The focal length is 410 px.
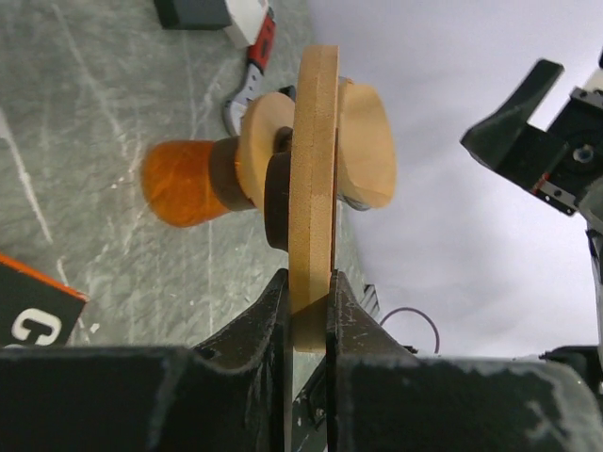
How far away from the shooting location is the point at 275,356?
2.87 inches

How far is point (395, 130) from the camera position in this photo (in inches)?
32.66

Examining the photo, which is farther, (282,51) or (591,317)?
(591,317)

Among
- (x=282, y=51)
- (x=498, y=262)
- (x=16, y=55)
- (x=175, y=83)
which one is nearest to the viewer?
(x=16, y=55)

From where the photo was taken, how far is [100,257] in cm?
35.4

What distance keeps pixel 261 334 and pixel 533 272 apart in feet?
2.821

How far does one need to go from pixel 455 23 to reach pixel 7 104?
0.709m

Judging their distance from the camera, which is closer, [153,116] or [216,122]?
[153,116]

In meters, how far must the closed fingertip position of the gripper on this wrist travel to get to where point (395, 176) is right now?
0.227

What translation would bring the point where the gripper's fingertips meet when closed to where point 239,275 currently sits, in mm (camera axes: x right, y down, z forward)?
(-81, 44, 369)

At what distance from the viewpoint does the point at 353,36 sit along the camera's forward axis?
2.656ft

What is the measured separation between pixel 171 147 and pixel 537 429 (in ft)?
1.352

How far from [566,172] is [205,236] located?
0.367 metres

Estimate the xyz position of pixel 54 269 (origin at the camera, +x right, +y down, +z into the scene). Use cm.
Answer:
(-18.7, 3.3, 32.1)

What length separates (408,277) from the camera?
914 millimetres

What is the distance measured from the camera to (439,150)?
0.803 meters

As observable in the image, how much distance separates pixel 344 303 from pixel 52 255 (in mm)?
293

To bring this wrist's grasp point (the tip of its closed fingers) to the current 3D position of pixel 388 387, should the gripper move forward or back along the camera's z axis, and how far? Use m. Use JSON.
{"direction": "back", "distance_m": 0.117}

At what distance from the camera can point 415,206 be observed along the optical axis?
0.859 metres

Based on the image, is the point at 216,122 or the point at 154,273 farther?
the point at 216,122

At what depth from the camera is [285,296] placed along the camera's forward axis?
11.3cm

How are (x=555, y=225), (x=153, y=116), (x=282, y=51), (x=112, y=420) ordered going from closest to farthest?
1. (x=112, y=420)
2. (x=153, y=116)
3. (x=282, y=51)
4. (x=555, y=225)

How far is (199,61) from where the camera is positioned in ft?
1.600

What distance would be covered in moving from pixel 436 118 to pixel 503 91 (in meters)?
0.128

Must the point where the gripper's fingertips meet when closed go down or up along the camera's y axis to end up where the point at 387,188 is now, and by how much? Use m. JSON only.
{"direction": "up", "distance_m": 0.050}

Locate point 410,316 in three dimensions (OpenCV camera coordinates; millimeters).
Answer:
(258, 215, 943)

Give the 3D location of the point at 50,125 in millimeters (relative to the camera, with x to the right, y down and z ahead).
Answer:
(-194, -78, 329)
